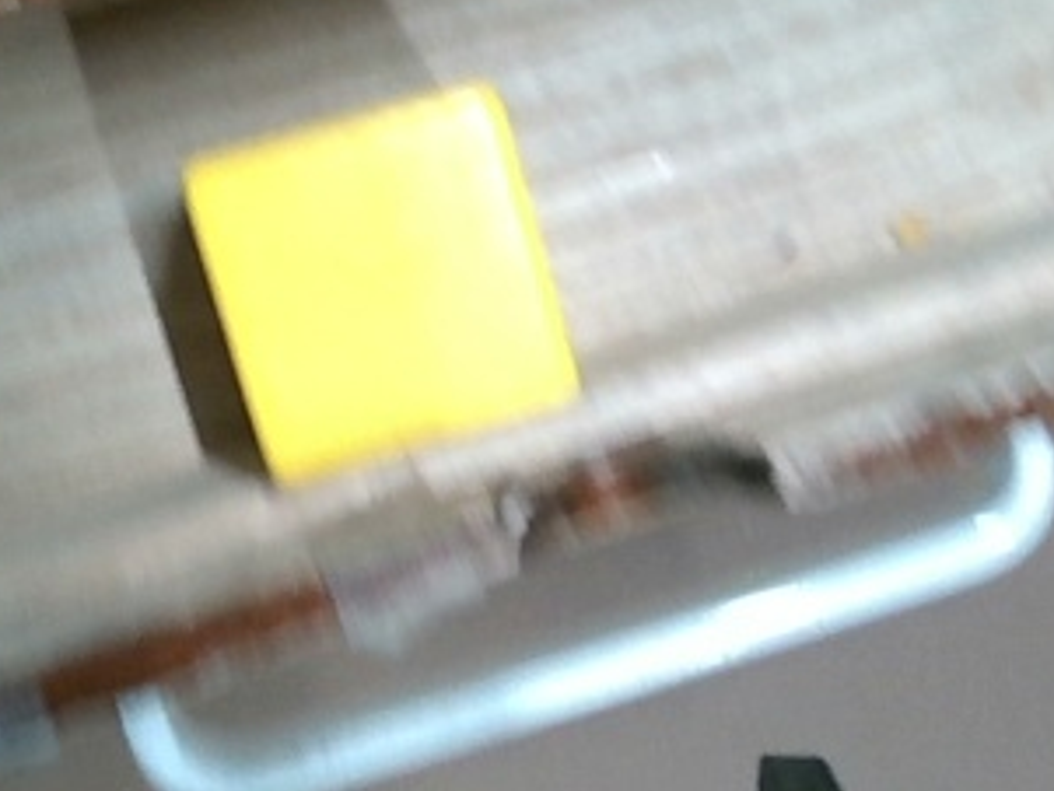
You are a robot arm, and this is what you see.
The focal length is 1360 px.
> If the handle were knocked directly away from the block near (376, 281), would it slide toward the left or right edge of the picture?
1: left
2: right
2
> After rotating the image 180 degrees, is the handle on the right or left of the block near (376, 281)?
1: left
2: right
1
> In top-left-origin pixel coordinates, would checking whether the y of the block near (376, 281) exceeds the y of the handle return true?
1: yes
2: no
2
